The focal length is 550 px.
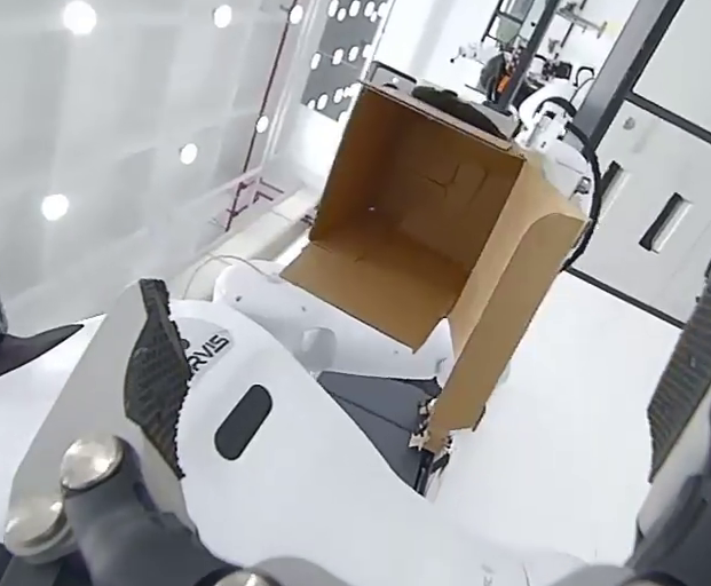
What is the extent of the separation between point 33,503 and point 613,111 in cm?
106.7

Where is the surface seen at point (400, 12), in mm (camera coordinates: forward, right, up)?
(6842, 500, 3605)

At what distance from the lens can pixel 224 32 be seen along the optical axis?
616.7cm

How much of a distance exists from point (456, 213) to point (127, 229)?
6.541 metres

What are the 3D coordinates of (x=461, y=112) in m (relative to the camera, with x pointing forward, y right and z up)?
(0.307, 0.058, 0.103)

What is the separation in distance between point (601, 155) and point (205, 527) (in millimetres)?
934

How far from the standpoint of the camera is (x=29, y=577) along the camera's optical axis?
8.7cm

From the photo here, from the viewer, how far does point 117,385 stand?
103 mm

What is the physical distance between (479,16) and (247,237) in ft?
13.335

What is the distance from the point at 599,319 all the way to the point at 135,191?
16.438 ft

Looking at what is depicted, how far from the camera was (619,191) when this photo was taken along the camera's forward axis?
1.010 meters

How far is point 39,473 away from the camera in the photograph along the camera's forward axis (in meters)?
0.096

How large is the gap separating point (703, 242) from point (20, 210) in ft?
17.720

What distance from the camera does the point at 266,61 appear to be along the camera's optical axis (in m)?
7.009

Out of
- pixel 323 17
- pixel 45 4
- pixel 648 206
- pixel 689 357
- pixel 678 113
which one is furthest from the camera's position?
pixel 323 17

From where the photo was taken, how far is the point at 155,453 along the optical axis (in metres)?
0.096

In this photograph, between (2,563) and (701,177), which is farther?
(701,177)

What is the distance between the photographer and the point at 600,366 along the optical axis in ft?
8.701

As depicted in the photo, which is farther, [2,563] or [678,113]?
[678,113]

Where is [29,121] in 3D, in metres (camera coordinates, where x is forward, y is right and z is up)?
(4.807, -2.635, 1.382)

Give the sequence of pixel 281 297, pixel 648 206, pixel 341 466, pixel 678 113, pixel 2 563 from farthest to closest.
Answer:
pixel 648 206
pixel 678 113
pixel 281 297
pixel 341 466
pixel 2 563

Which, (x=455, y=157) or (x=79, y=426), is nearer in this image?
(x=79, y=426)

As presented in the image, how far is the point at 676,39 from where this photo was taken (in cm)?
85.6
